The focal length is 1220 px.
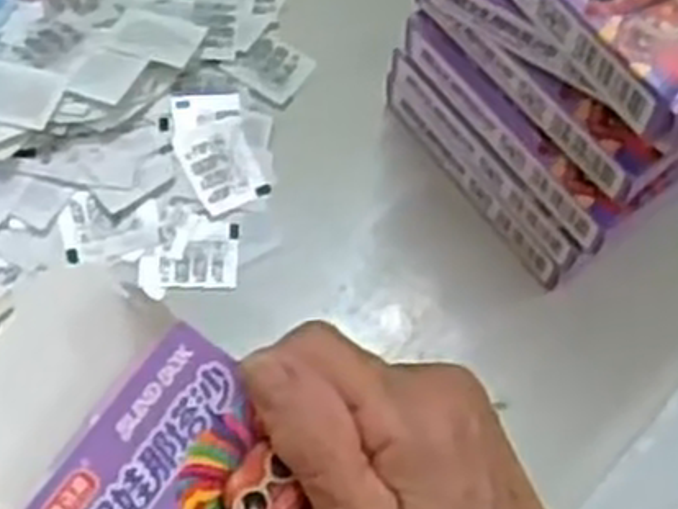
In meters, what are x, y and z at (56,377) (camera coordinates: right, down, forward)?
(-0.076, 0.033, 0.331)

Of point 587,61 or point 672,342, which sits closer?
point 587,61

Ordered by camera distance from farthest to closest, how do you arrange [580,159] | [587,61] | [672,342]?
1. [672,342]
2. [580,159]
3. [587,61]

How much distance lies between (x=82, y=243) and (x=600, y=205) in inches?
6.84

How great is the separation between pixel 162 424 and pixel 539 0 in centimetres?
14.7

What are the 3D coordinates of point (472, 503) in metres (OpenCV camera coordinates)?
(0.035, 0.065, 0.321)

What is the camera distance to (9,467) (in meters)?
0.329

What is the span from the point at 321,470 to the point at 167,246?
129 millimetres

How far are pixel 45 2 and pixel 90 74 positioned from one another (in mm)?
40

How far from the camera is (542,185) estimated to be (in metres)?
0.367

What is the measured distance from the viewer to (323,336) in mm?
340

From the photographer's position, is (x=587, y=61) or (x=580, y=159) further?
(x=580, y=159)

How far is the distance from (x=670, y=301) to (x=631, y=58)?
0.467 feet

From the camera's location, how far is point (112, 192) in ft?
1.362

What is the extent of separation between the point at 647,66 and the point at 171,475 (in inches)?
6.28

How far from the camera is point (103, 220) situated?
415mm

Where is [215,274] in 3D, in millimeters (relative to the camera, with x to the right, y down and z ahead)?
(-42, 6, 416)

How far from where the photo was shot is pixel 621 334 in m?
0.412

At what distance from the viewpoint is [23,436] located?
0.330 metres

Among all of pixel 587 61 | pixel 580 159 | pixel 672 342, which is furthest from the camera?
pixel 672 342

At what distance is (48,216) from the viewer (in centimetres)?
41.4

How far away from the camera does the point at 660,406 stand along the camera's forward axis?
400 millimetres
